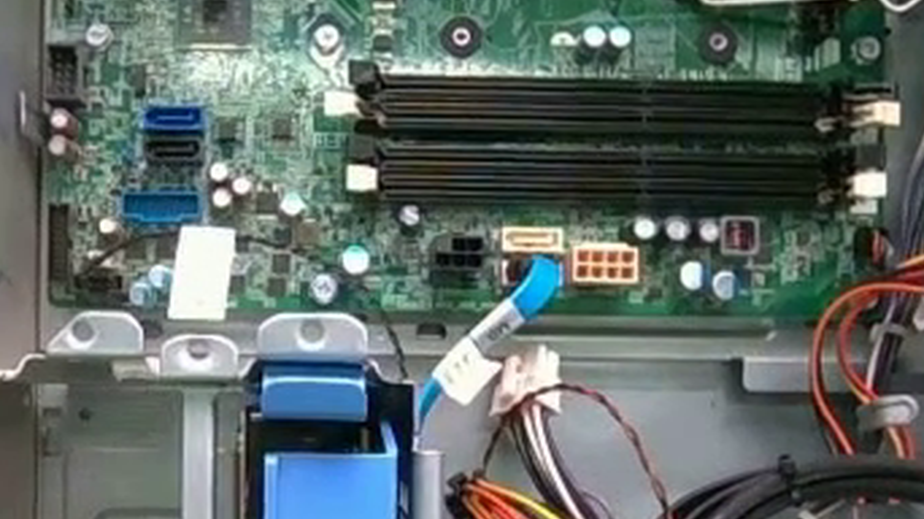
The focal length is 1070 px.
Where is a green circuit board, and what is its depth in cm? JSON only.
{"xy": [222, 6], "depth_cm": 30.6}
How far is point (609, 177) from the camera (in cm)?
30.4
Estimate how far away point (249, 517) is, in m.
0.17
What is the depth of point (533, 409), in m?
0.30
